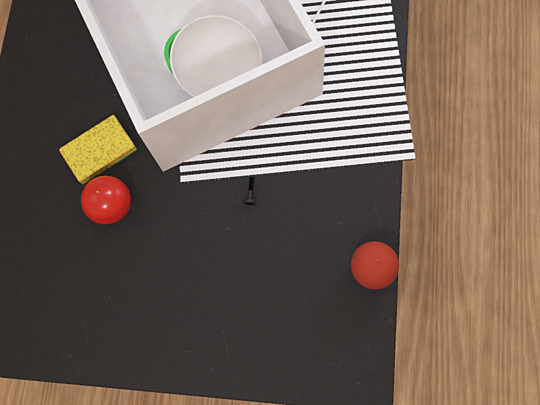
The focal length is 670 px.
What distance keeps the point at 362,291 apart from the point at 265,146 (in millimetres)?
287

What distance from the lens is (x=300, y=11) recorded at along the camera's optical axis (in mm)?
994

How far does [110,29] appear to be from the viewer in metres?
1.194

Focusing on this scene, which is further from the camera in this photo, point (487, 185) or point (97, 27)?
point (487, 185)

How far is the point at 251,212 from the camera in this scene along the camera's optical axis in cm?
109.0

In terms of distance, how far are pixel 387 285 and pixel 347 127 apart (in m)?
0.279

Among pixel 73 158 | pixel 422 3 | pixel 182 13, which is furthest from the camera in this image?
pixel 422 3

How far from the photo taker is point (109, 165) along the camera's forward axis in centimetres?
111.0

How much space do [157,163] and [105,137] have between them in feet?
0.361

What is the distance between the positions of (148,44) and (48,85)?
0.188 metres

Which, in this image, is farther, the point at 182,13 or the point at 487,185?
the point at 487,185

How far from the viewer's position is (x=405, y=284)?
1.650m

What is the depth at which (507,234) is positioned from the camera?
5.479 feet

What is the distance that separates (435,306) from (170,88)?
0.871 metres

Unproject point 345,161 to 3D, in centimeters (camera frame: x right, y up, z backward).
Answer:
(12.4, 6.7, -110.5)

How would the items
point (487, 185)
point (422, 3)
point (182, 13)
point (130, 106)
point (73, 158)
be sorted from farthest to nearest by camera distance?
point (422, 3), point (487, 185), point (182, 13), point (73, 158), point (130, 106)

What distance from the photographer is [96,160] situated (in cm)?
110.3

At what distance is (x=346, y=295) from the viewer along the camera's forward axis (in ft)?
3.429

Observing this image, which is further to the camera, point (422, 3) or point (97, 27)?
point (422, 3)

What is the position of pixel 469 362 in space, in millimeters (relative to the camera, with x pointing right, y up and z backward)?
(474, -381, -1591)

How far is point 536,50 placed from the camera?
180.3cm

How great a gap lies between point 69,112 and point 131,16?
0.206 metres

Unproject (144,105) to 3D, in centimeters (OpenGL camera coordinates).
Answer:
(-21.6, 16.6, -114.9)
